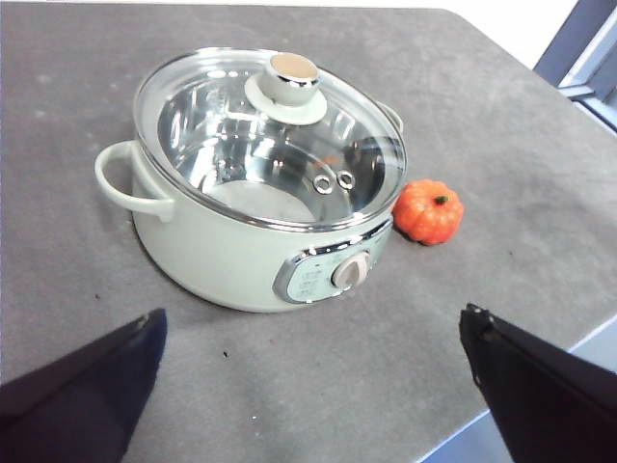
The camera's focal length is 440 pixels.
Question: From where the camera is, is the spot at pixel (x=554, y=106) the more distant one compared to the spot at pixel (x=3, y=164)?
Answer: Yes

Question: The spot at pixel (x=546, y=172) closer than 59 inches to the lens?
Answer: Yes

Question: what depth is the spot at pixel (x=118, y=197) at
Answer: Approximately 12.2 inches.

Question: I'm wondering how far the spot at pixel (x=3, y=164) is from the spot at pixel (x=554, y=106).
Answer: Around 37.6 inches, point to point.

